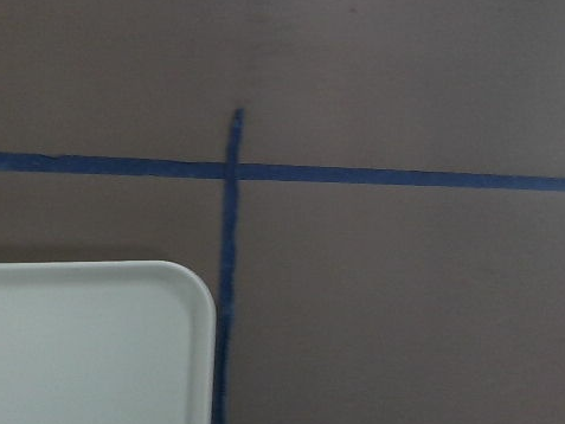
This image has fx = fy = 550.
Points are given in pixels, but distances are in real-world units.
distance from pixel (36, 267) to pixel (428, 376):
24.6 centimeters
distance camera to pixel (310, 286):
33.9 centimeters
Distance (pixel (224, 69), pixel (277, 224)):
10.0 centimeters
closer to viewer pixel (454, 409) vs pixel (36, 267):
pixel (36, 267)
pixel (442, 308) camera range:
36.6 centimeters
spatial distance pixel (442, 308) to pixel (310, 286):
9.3 centimeters
measured depth of pixel (224, 69):
33.0 centimeters
pixel (277, 224) z-depth:
33.5 centimeters
